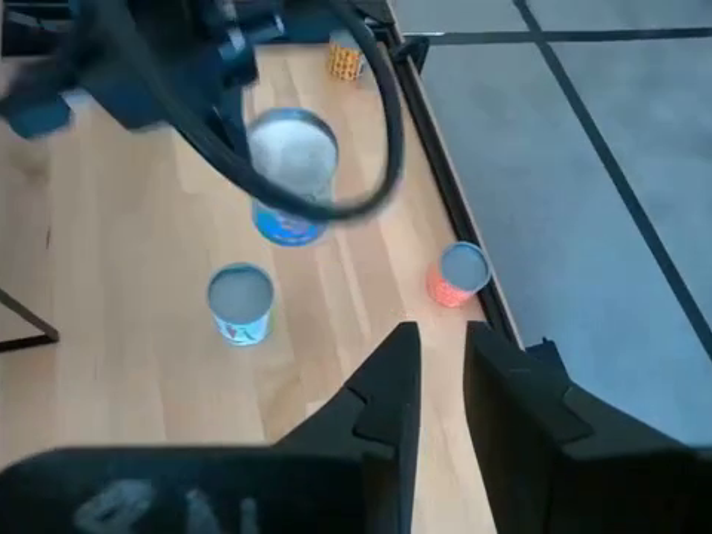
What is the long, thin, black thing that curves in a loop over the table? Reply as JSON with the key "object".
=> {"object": "cable"}
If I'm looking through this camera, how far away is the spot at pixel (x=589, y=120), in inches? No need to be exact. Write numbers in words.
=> eighty inches
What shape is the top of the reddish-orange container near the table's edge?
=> round
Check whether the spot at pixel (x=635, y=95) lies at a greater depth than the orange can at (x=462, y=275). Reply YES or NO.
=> YES
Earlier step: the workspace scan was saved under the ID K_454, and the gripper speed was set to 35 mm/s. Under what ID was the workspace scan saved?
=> K_454
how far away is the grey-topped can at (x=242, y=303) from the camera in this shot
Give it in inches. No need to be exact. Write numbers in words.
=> nineteen inches
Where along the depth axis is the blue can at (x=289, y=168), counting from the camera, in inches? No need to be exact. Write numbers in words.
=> thirteen inches
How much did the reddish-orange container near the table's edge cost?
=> I can't tell its price from the photo.
